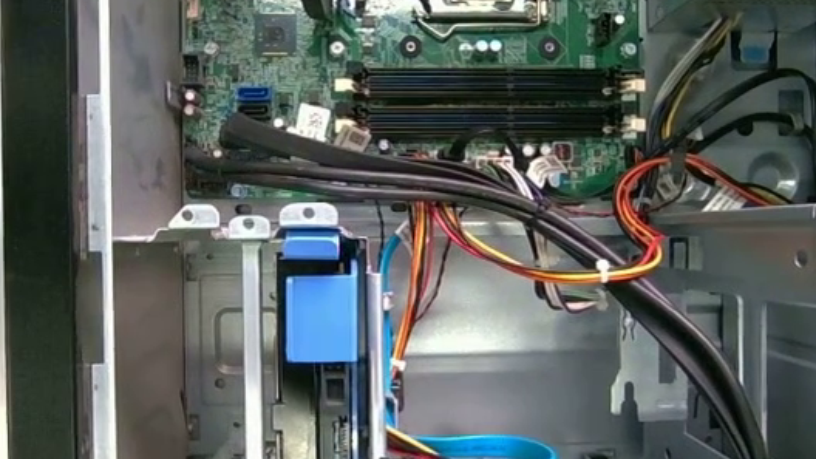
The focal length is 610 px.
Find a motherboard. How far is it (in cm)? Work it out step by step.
Pixel: (377, 8)
Opposite edges: (184, 22), (639, 32)
Apparent size = sqrt((639 - 184)^2 + (32 - 22)^2) = 455 px
Physical size: about 24.2 cm
Depth = focal length * physical size / apparent size = 610 * 24.2 / 455 = 32.4 cm
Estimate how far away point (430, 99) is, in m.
0.319
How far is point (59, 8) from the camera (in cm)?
16.4
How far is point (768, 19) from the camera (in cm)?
31.8
